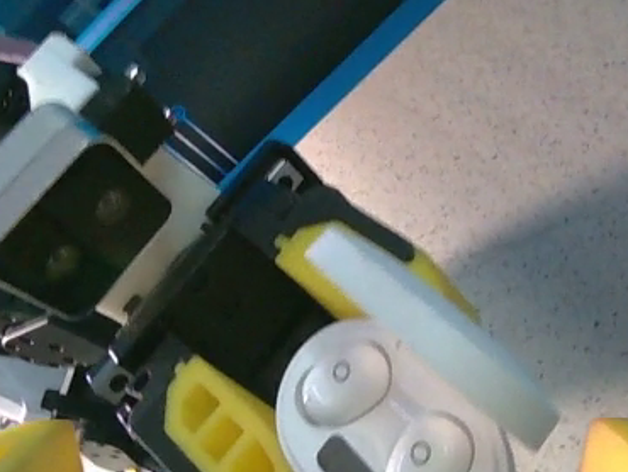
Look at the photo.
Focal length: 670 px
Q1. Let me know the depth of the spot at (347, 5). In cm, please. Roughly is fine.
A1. It's roughly 72 centimetres from the lens.

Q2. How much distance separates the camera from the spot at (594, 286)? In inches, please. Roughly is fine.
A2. 16 inches from the camera.

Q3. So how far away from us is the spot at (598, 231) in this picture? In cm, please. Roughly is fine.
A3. Around 42 centimetres.

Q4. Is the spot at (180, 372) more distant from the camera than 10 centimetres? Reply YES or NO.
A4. YES.

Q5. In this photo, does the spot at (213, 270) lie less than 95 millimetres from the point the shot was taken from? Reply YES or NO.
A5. NO.

